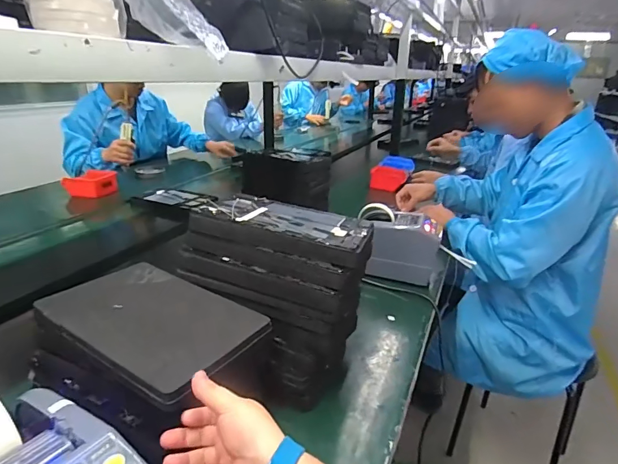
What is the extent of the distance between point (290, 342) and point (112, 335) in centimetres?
21.4

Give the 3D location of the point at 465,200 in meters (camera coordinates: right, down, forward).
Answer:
(0.499, -0.102, 1.277)

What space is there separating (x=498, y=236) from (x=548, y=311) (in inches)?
9.33

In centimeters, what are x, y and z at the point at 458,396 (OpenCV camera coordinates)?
(52.9, 57.9, 141.3)

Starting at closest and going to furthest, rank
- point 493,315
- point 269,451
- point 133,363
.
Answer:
point 269,451 → point 133,363 → point 493,315

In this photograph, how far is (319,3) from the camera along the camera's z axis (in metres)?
1.104

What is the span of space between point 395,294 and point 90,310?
53.9 centimetres

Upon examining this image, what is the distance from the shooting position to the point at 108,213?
1411 mm

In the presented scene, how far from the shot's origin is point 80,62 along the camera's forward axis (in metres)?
0.455

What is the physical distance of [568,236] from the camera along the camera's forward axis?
91.0 centimetres

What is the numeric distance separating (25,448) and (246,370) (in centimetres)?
23.8

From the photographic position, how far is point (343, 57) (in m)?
1.190

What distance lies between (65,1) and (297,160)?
2.441ft

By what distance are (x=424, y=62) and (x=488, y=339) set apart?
208.6cm

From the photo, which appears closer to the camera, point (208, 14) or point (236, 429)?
point (236, 429)

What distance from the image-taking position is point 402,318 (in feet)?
2.477

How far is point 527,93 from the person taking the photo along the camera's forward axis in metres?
0.929

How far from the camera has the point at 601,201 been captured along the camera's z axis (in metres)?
0.871

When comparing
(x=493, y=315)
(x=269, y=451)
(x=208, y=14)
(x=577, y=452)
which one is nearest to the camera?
(x=269, y=451)

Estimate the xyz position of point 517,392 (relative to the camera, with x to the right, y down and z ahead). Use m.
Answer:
(0.535, 0.412, 1.024)

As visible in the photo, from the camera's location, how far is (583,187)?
0.849 metres

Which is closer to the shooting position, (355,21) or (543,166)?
(543,166)

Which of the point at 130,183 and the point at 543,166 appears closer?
the point at 543,166
